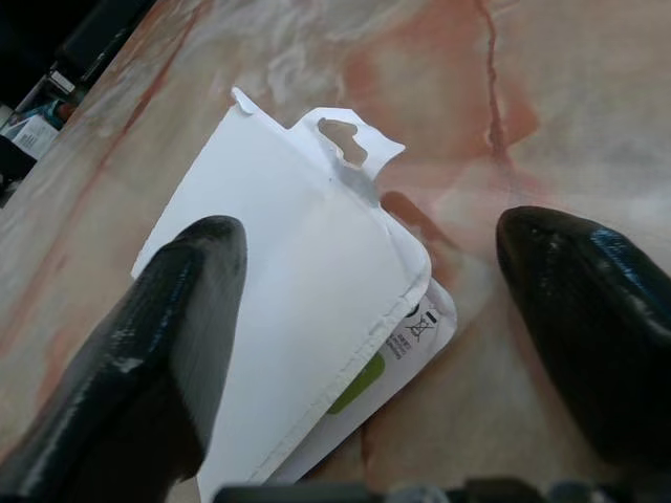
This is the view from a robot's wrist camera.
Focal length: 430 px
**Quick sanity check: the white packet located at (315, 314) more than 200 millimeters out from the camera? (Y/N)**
N

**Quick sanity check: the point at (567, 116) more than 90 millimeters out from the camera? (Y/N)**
Y

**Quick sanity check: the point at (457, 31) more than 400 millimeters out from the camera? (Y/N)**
N

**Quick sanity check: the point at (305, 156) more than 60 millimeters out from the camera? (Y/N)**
Y

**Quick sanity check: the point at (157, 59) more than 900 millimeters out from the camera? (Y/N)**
N

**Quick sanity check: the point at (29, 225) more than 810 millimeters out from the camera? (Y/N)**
N

